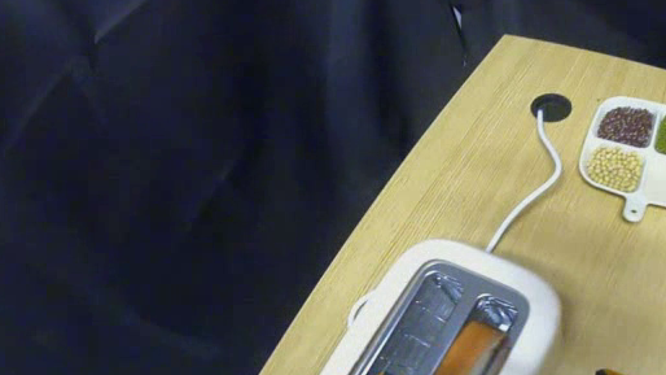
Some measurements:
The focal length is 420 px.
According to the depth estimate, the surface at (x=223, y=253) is 778 millimeters from the camera.
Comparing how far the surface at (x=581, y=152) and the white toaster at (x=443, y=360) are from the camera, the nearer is the white toaster at (x=443, y=360).
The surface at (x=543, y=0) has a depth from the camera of 695 millimeters.
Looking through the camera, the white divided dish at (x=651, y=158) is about 376 millimeters away.
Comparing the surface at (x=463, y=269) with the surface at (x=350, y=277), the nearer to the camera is the surface at (x=463, y=269).
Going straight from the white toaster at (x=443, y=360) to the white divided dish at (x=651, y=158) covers 357 millimeters.
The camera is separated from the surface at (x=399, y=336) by 266 millimeters.
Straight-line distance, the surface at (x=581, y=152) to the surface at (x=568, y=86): 140 millimeters.
